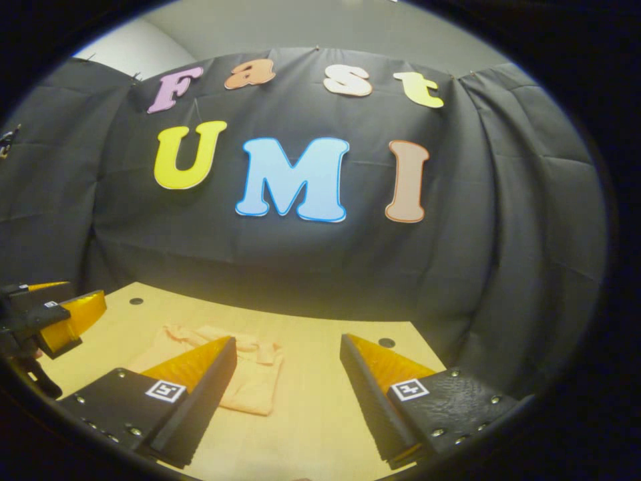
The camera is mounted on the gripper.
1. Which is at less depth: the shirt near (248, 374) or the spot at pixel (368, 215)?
shirt near (248, 374)
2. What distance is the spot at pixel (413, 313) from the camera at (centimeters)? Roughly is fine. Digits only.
68
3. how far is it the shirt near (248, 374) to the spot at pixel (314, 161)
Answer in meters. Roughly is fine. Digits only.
0.67
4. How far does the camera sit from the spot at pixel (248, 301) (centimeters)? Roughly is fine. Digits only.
65
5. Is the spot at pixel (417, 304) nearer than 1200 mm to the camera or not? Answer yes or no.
Yes
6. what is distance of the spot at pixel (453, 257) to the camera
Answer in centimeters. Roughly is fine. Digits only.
65
